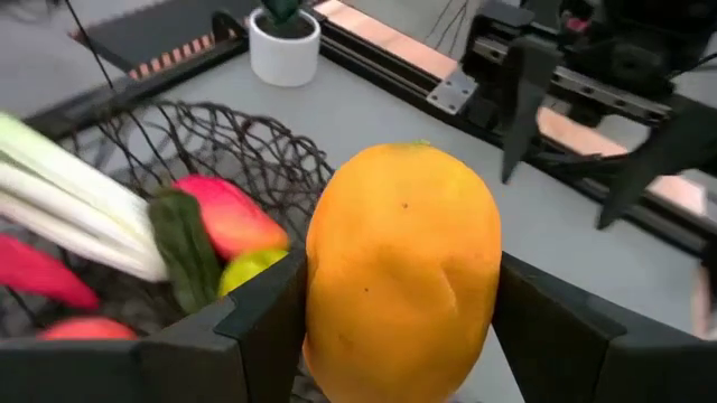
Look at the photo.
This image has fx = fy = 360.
Find the distance between the point at x=410, y=128 and the camera. Measure in millimetres. Answer: approx. 535 mm
Find the distance between the point at x=195, y=222 and the camera. Measure in millimetres. Answer: approx. 291 mm
Find the distance between the point at x=502, y=108 and the camera. Measure in millimetres. Answer: approx. 248 mm
Find the distance between the point at x=593, y=327 and the camera. Measure in millimetres. Answer: approx. 61 mm
Find the distance between the point at x=300, y=321 and the camera. Measure in millimetres. Answer: approx. 92 mm
